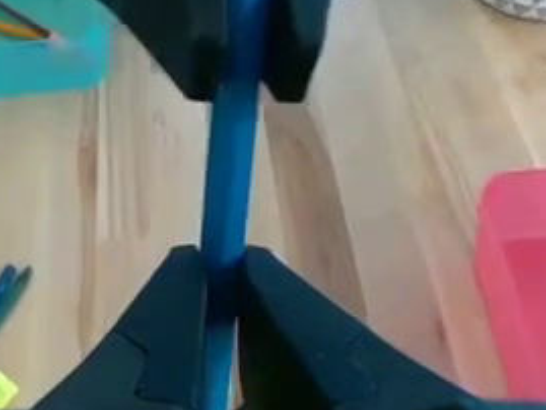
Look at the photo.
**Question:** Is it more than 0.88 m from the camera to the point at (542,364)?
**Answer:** No

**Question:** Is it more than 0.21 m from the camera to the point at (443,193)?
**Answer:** Yes

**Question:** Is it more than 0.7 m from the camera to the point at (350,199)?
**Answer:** No

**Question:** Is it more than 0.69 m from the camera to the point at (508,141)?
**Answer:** No

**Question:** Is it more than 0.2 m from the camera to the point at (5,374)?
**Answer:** Yes

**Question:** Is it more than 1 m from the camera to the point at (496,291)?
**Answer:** No

